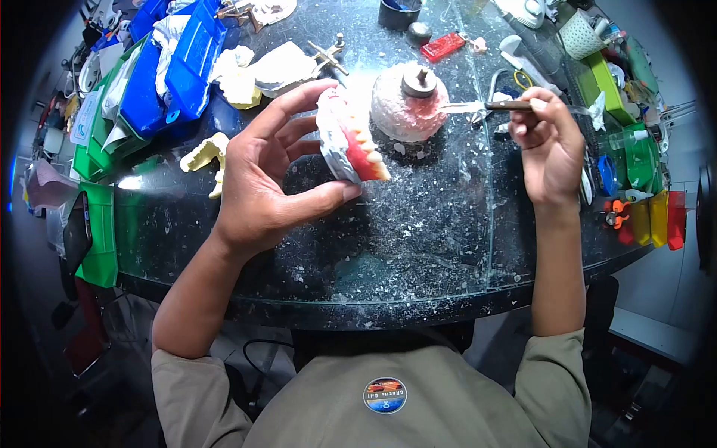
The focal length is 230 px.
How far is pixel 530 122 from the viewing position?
177 millimetres

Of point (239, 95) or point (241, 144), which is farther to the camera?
point (239, 95)

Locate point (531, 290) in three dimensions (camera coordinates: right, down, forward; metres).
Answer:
(0.225, 0.096, 0.240)

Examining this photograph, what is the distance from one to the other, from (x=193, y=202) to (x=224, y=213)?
0.408 feet

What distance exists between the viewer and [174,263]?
0.212m

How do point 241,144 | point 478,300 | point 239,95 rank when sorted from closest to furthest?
point 241,144 → point 239,95 → point 478,300

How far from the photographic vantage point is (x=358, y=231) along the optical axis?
0.737 ft

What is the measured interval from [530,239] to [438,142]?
17.1cm

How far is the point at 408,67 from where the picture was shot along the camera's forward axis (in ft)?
0.546

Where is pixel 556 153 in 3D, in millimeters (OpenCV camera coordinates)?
(159, -54, 135)

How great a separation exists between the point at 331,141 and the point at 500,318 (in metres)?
1.284

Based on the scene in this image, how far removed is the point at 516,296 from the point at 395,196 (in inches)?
8.19

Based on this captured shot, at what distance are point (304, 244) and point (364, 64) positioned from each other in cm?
21.2

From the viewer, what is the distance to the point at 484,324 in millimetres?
994

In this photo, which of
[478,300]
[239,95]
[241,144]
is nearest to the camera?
[241,144]

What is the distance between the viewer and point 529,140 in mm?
187

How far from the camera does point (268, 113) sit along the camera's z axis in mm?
129

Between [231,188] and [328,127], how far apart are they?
0.248ft

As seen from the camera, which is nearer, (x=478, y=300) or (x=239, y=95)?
(x=239, y=95)

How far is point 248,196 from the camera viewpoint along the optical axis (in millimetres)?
132

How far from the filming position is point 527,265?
0.780 ft

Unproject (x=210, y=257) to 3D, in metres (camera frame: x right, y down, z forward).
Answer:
(-0.123, 0.031, 0.151)
